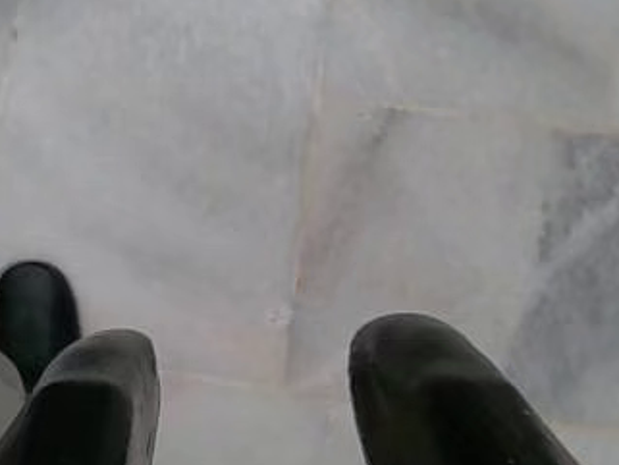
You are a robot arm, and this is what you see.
Relative to the camera, the surface at x=188, y=64 sits at a depth of 64.0 cm.
Seen from the camera, the surface at x=575, y=72 lies at a depth of 70.2 cm.
The Euclidean distance from the surface at x=81, y=105 to the surface at x=240, y=26 measures 14.5 cm.
Seen from the camera, the surface at x=240, y=26 lies at a depth of 65.0 cm.
In camera coordinates, the surface at x=81, y=105 has a depth of 62.3 cm.
Looking through the camera, the surface at x=199, y=35 is about 64.3 cm away.
